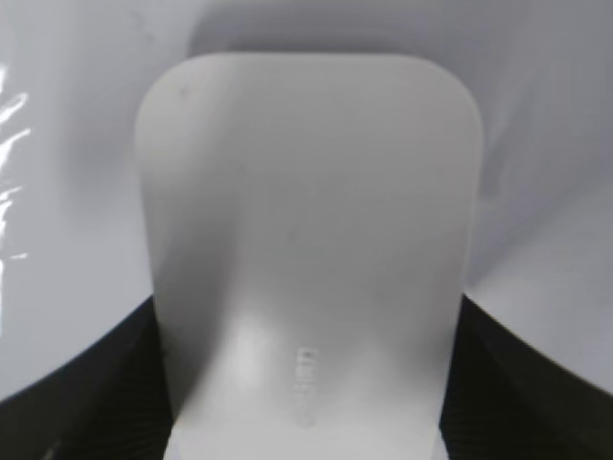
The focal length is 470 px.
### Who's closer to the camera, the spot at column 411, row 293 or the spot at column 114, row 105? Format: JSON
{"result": "spot at column 411, row 293"}

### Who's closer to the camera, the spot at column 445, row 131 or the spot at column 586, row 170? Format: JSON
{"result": "spot at column 445, row 131"}

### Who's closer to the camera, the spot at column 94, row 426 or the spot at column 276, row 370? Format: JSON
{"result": "spot at column 94, row 426"}

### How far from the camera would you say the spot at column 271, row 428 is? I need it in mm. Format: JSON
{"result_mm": 107}

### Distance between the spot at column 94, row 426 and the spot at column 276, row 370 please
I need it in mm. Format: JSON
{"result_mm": 41}

